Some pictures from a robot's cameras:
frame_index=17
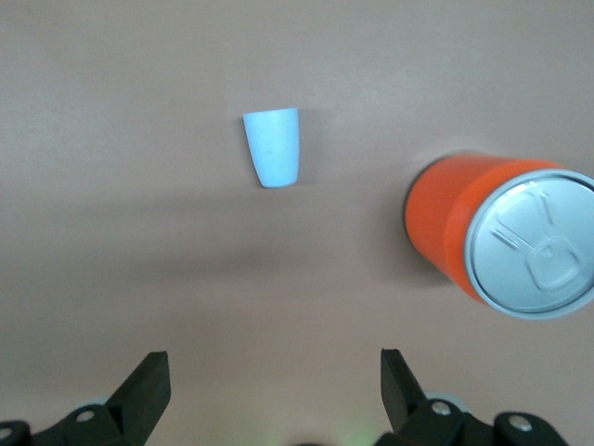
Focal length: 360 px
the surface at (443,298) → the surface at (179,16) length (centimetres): 60.0
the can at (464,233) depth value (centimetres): 38.4
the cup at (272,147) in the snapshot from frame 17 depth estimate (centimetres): 48.3
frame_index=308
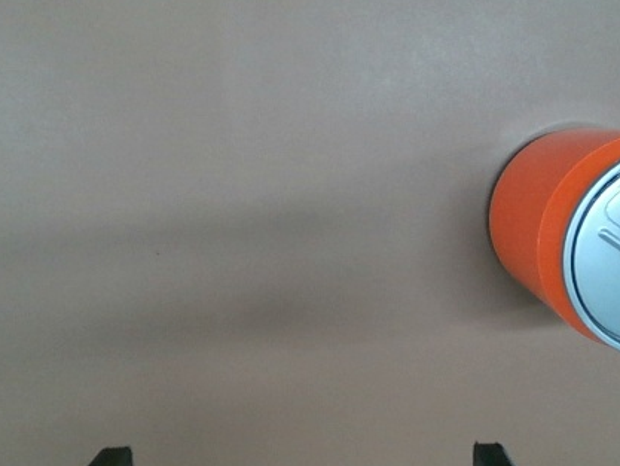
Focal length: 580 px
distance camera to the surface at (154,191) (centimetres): 63.4
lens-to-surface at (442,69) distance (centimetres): 58.7
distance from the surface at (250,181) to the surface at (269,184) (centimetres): 2.1
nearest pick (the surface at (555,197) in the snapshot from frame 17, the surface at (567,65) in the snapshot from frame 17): surface at (555,197) in the snapshot from frame 17
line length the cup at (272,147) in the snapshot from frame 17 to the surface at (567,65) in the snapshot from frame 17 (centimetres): 44.7
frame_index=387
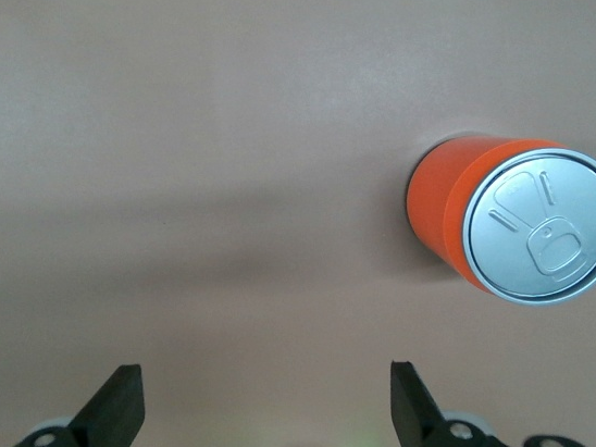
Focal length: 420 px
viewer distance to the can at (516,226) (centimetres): 42.8
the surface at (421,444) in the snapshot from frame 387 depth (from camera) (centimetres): 11.6
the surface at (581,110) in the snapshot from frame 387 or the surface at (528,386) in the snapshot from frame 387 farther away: surface at (528,386) in the snapshot from frame 387
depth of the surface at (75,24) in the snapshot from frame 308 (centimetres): 60.6
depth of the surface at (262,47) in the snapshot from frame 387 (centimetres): 57.8
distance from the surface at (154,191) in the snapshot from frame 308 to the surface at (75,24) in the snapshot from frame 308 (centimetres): 18.6
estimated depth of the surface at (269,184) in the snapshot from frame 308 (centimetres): 62.3
